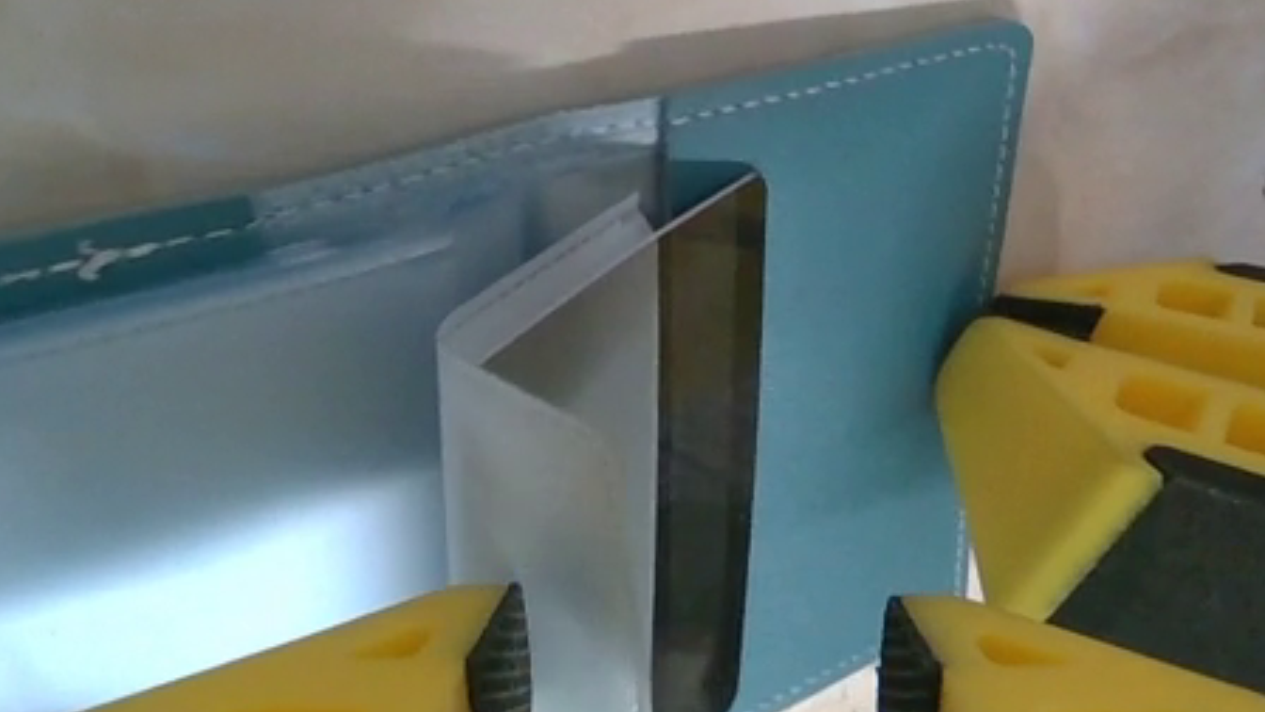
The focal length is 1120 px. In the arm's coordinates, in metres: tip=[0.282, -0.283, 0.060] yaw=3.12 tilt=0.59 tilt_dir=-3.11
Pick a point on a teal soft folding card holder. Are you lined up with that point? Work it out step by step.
Teal soft folding card holder: pixel (80, 425)
Where the gripper would land: (570, 490)
Gap right in the image ≈ -0.041 m
Gap up in the image ≈ 0.010 m
Image right, in the arm's axes = (cos(yaw), sin(yaw)) = (cos(3.12), sin(3.12)) = (-1.000, 0.022)
Image up, in the arm's axes = (-sin(yaw), cos(yaw)) = (-0.022, -1.000)
Move = gap right × image right + gap up × image up = -0.041 × (-1.000, 0.022) + 0.010 × (-0.022, -1.000) = (0.041, -0.011) m
Goal = tip + move = (0.282, -0.283) + (0.041, -0.011) = (0.323, -0.294) m
Distance to move = √(0.041² + (-0.011)²) = 0.042 m
Lined up (within 0.02 m)? 0.042 ≥ 0.02, so no
